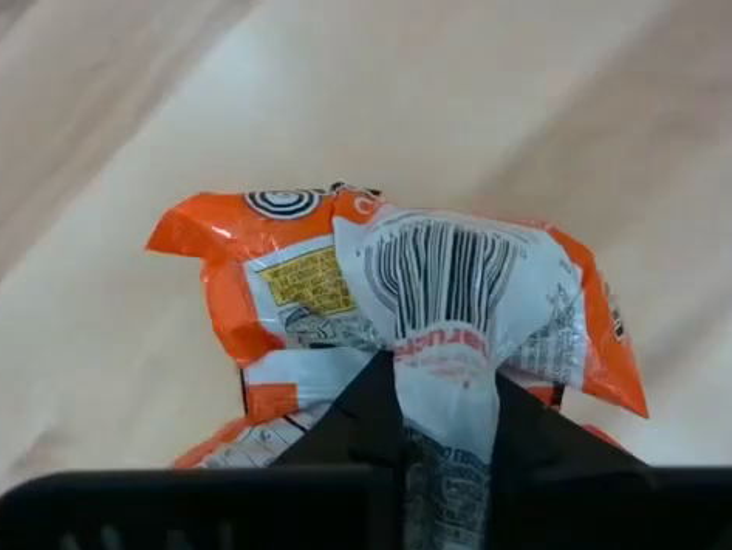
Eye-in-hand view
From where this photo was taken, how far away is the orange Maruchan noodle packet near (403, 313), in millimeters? about 94 mm
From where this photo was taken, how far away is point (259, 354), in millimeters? about 105 mm
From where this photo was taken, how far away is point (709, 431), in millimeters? about 201 mm
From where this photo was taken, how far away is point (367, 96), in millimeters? about 159 mm
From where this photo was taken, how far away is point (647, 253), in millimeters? about 180 mm
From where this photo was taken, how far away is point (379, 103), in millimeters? about 160 mm
